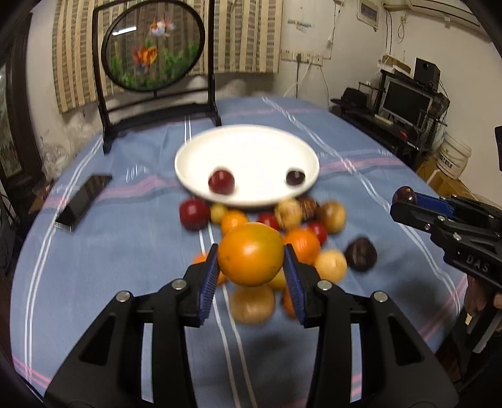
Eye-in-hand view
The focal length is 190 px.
in camera coordinates (x right, y down, z forward), what is the position of the black phone? use centimetres.
(-33.0, -1.1, 27.7)
